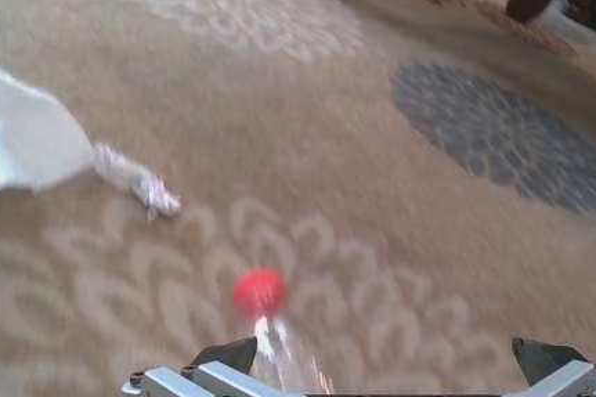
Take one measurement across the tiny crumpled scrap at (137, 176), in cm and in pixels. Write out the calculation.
True size: about 2.5 cm
Edge pixels: (125, 192), (146, 166)
Size in pixels = sqrt((146 - 125)^2 + (192 - 166)^2) = 33 px
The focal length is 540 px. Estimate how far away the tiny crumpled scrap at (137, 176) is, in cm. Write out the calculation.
Distance from the camera = focal length * true size / size in pixels = 540 * 2.5 / 33 = 40.9 cm
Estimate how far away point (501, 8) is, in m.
1.422
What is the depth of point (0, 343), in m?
0.288
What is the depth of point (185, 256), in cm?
38.4
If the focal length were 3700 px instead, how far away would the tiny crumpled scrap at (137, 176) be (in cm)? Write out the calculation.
Distance from the camera = focal length * true size / size in pixels = 3700 * 2.5 / 33 = 280.3 cm
